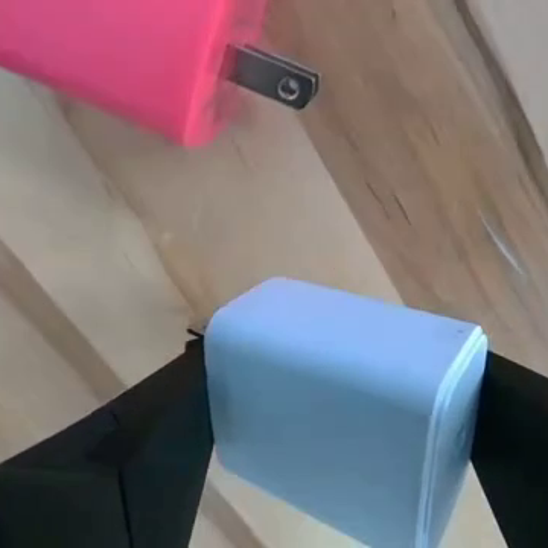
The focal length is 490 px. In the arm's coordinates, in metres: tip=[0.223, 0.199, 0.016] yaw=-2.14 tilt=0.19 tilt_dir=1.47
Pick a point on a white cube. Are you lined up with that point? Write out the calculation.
White cube: at (332, 402)
Going straight down, the gripper lands at: (342, 359)
Gap right in the image: about 0.001 m
Gap up in the image: about 0.010 m (measured parallel to the ground, though from here the point appears below the landing spot)
Image right, in the arm's axes = (cos(yaw), sin(yaw)) = (cos(-2.14), sin(-2.14)) = (-0.539, -0.842)
Image up, in the arm's axes = (-sin(yaw), cos(yaw)) = (0.842, -0.539)
Move = gap right * image right + gap up * image up = 0.001 * (-0.539, -0.842) + 0.010 * (0.842, -0.539) = (0.008, -0.006) m
Goal = tip + move = (0.223, 0.199) + (0.008, -0.006) = (0.231, 0.193) m
Distance to move = sqrt(0.008^2 + (-0.006)^2) = 0.010 m
Lined up (within 0.02 m)? 0.010 < 0.02, so yes
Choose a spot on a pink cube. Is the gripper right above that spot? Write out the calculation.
Pink cube: at (121, 63)
Going straight down, the gripper lands at: (342, 359)
Gap right in the image: about -0.039 m
Gap up in the image: about 0.061 m
Image right, in the arm's axes = (cos(yaw), sin(yaw)) = (cos(-2.14), sin(-2.14)) = (-0.539, -0.842)
Image up, in the arm's axes = (-sin(yaw), cos(yaw)) = (0.842, -0.539)
Move = gap right * image right + gap up * image up = -0.039 * (-0.539, -0.842) + 0.061 * (0.842, -0.539) = (0.072, 0.000) m
Goal = tip + move = (0.223, 0.199) + (0.072, 0.000) = (0.295, 0.199) m
Distance to move = sqrt(0.072^2 + 0.000^2) = 0.072 m
Lined up (within 0.02 m)? 0.072 >= 0.02, so no
